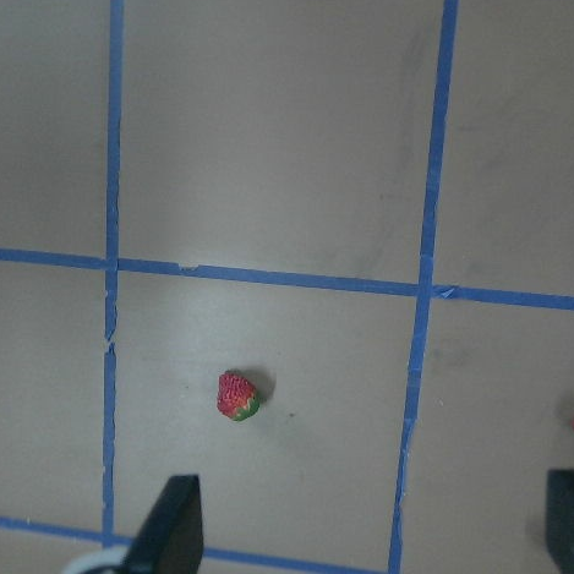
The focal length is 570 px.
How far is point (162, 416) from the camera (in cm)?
46.3
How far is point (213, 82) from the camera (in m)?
0.418
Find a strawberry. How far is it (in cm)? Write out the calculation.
Position in the image: (236, 397)
Endpoints: (236, 420), (240, 376)
Size in pixels = √((240 - 236)² + (420 - 376)²) = 44 px
Physical size ≈ 3.3 cm
Depth = focal length × physical size / size in pixels = 570 × 3.3 / 44 = 42.8 cm
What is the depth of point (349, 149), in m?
0.415
